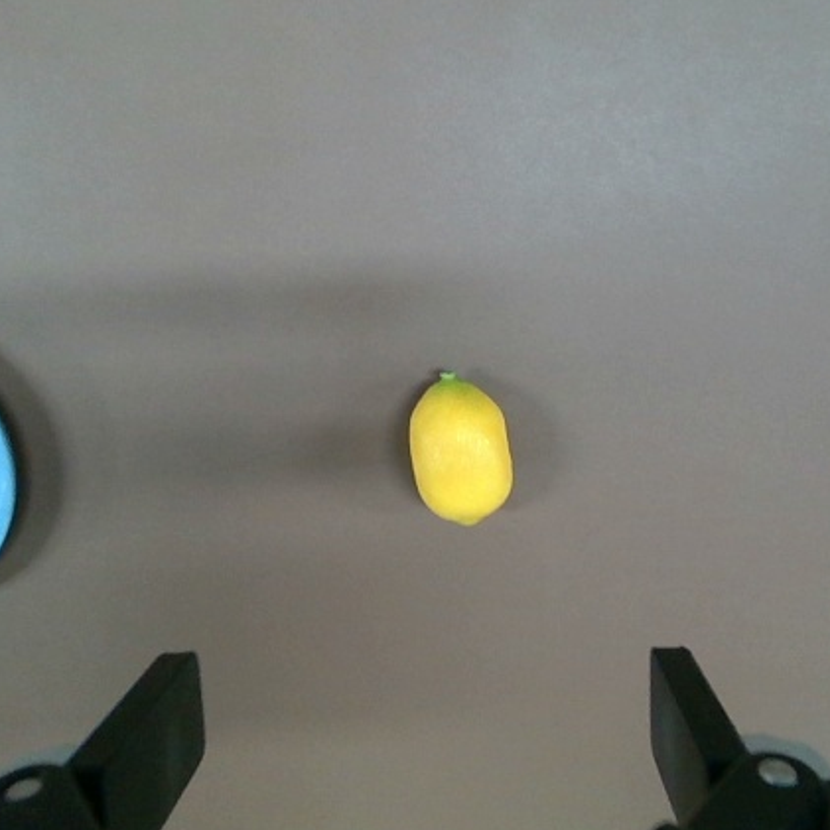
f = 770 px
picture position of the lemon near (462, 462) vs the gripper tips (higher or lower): higher
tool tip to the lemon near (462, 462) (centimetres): 26.5
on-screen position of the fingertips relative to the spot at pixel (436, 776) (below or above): above
